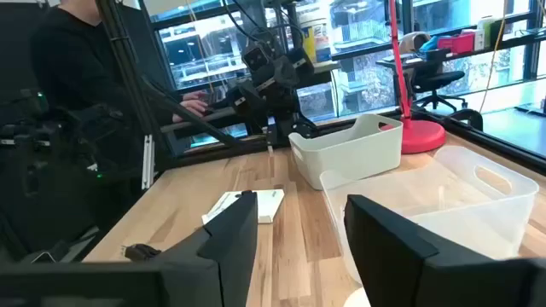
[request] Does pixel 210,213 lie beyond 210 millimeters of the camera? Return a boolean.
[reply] True
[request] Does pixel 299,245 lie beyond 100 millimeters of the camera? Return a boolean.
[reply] True
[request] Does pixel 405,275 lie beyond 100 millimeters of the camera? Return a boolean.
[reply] False
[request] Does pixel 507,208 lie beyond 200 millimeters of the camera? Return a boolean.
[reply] True
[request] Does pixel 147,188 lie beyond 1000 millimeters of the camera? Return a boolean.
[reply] False
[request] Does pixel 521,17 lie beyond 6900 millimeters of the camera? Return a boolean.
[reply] False
